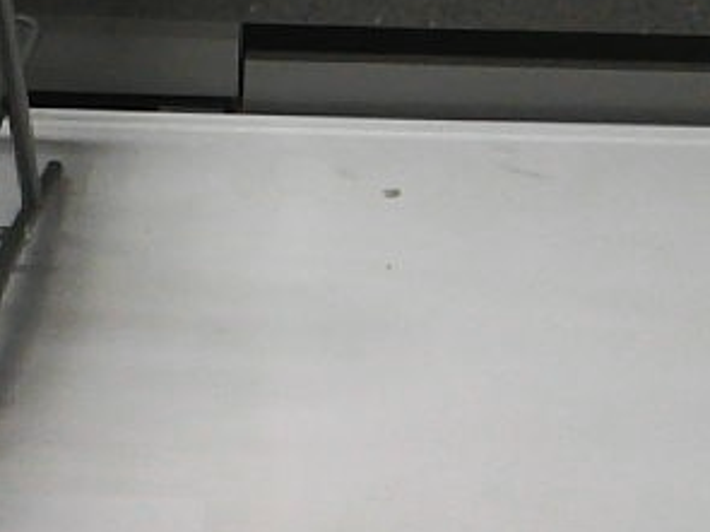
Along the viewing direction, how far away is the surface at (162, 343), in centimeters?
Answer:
49.1
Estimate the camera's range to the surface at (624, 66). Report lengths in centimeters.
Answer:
69.3
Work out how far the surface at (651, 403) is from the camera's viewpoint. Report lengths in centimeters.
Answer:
48.3
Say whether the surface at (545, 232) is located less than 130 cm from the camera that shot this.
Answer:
Yep
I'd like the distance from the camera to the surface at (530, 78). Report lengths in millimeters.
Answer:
685
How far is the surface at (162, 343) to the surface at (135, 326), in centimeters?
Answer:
1.7
